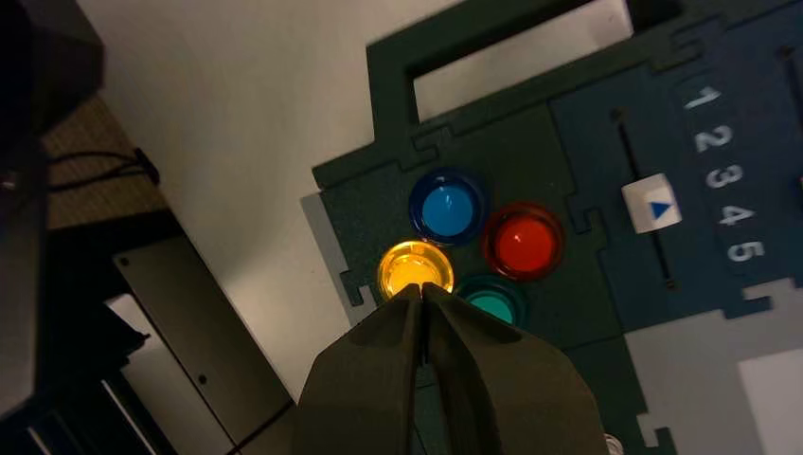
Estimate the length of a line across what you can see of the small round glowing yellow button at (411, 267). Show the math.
Actual size ≈ 3.3 cm
Opposite edges: (378, 272), (451, 263)
Apparent size = √((451 - 378)² + (272 - 263)²) = 74 px
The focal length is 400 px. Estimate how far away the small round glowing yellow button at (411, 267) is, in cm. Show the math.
Distance from the camera = focal length · actual size / apparent size = 400 · 3.3 / 74 = 17.8 cm
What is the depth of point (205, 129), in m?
0.28
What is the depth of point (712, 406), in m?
0.17
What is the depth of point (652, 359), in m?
0.17
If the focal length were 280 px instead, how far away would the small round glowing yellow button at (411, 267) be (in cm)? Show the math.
Distance from the camera = focal length · actual size / apparent size = 280 · 3.3 / 74 = 12.5 cm
